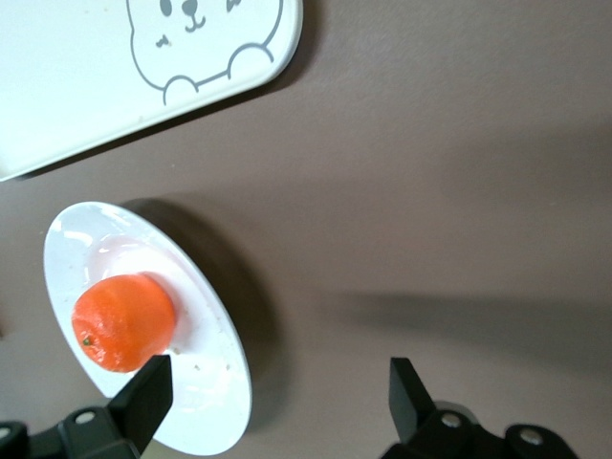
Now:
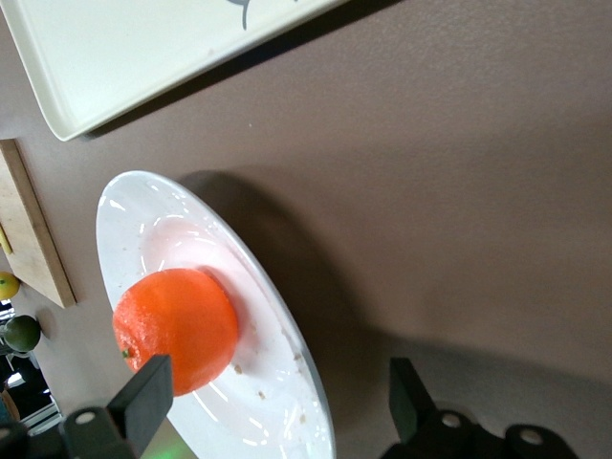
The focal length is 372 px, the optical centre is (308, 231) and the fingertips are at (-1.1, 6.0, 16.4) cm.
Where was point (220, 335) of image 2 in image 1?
[161, 320]
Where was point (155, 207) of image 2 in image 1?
[100, 229]
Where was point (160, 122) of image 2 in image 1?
[97, 165]
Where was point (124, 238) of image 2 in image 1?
[70, 258]
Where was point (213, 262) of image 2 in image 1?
[151, 267]
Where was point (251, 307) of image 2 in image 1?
[183, 297]
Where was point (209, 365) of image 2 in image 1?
[154, 343]
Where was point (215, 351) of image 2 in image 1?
[158, 332]
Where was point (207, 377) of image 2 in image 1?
[153, 353]
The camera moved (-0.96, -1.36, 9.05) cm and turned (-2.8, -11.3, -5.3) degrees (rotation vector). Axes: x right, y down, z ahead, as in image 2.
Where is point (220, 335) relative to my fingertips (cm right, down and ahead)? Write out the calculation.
Same point in image 1: (161, 320)
Lens distortion: small
With the camera's turn undone = (161, 320) rotated by (2.8, 11.3, 5.3) degrees = (235, 287)
Disparity in y = 287 - 335 = -48 px
Pixels from centre = 287 - 231 = 56 px
Depth = (focal length · move down - pixels from centre · move ahead) / disparity = (372 · (-1.36) - 56 · 9.05) / (-48) = (-505.92 - 506.8) / (-48) = -1012.72 / (-48) = 21.1 cm
Right of the camera = (x - centre x) · depth / focal length = (220 - 308) · 21.1 / 372 = -5.0 cm
Down from the camera = (y - centre y) · depth / focal length = (335 - 231) · 21.1 / 372 = 5.9 cm
Offset = (right, down, depth) - fingertips = (-5.0, 5.9, 21.1) - (-1.1, 6.0, 16.4) = (-3.9, -0.1, 4.7) cm
Would the fingertips close on that exact spot? no
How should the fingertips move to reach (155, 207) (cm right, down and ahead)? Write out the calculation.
Same point in image 1: (100, 229)
Lens distortion: small
With the camera's turn undone = (100, 229) rotated by (2.8, 11.3, 5.3) degrees = (189, 197)
Disparity in x = 189 - 155 = 34 px
Pixels from centre = 189 - 308 = -119 px
Depth = (focal length · move right - pixels from centre · move ahead) / disparity = (372 · (-0.96) - (-119) · 9.05) / 34 = (-357.12 - (-1076.95)) / 34 = 719.83 / 34 = 21.2 cm
Right of the camera = (x - centre x) · depth / focal length = (155 - 308) · 21.2 / 372 = -8.7 cm
Down from the camera = (y - centre y) · depth / focal length = (207 - 231) · 21.2 / 372 = -1.4 cm
Offset = (right, down, depth) - fingertips = (-8.7, -1.4, 21.2) - (-1.1, 6.0, 16.4) = (-7.6, -7.4, 4.8) cm
Would the fingertips close on that exact spot? no
